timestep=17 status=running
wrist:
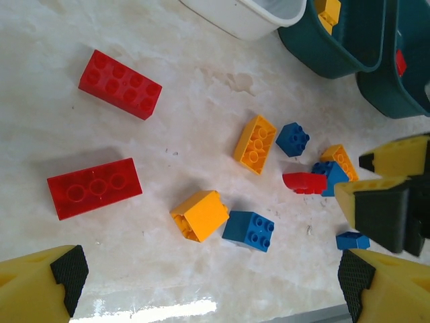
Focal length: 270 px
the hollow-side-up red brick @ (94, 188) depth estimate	8.0 inches
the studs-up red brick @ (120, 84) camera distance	8.9 inches
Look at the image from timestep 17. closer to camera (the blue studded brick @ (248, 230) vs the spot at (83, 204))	the spot at (83, 204)
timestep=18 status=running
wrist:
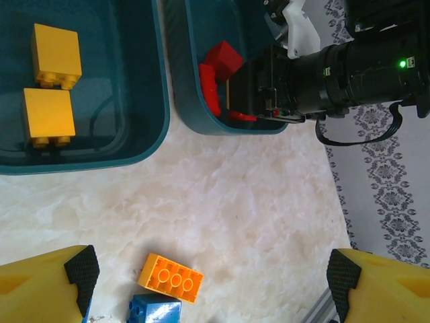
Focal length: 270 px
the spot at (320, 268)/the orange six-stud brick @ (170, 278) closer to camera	the orange six-stud brick @ (170, 278)
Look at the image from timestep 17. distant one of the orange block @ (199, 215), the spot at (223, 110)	the spot at (223, 110)
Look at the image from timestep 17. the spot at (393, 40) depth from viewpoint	16.3 inches
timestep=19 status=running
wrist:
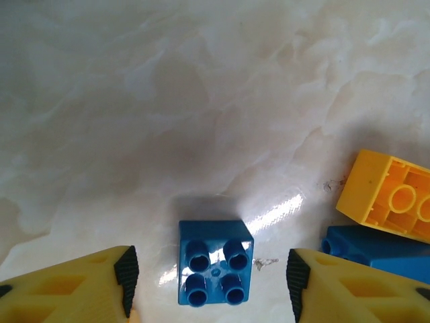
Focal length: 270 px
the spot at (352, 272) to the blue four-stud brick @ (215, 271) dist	2.3 inches
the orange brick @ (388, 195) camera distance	4.5 inches
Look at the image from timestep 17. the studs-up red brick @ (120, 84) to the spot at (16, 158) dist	3.9 inches
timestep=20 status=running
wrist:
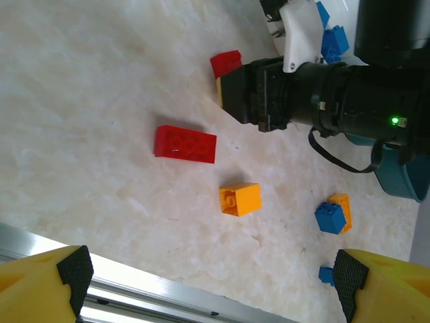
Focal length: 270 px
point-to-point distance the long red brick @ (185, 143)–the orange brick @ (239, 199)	3.6 inches
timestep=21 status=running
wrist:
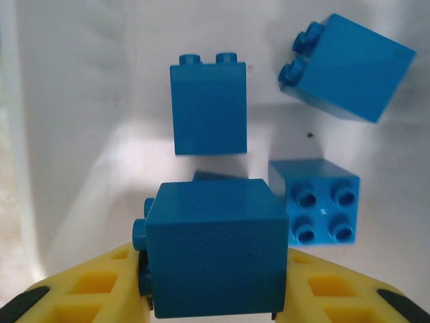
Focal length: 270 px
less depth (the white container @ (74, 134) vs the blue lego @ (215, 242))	the blue lego
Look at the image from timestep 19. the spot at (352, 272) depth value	2.8 inches
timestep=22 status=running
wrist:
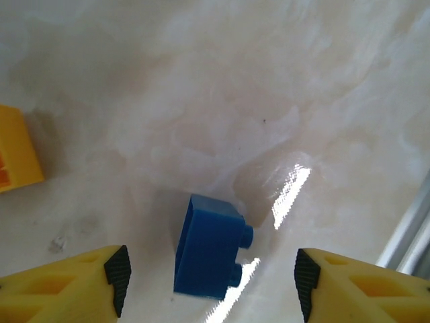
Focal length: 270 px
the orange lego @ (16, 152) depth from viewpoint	3.9 inches
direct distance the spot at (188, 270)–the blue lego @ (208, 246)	0.4 inches
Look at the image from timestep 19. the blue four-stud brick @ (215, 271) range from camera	4.4 inches
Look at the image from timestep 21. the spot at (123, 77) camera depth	5.5 inches
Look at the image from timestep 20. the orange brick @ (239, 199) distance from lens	12.0 inches
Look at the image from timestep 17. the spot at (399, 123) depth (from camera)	21.0 inches
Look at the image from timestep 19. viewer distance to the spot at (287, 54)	4.6 inches
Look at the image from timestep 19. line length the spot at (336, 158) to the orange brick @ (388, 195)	1.1 inches
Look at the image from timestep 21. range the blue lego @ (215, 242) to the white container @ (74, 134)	3.1 inches
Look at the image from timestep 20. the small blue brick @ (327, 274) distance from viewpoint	17.3 inches
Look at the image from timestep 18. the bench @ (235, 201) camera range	14.5 inches
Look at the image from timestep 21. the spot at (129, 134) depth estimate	5.8 inches
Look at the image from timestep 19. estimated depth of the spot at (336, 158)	5.1 inches
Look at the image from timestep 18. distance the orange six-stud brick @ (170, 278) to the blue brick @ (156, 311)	1.3 inches
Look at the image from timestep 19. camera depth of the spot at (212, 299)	4.5 inches
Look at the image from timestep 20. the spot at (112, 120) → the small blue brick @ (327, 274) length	16.3 inches
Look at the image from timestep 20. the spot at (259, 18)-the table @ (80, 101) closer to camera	the table @ (80, 101)
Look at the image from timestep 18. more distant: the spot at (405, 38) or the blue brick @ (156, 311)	the blue brick @ (156, 311)
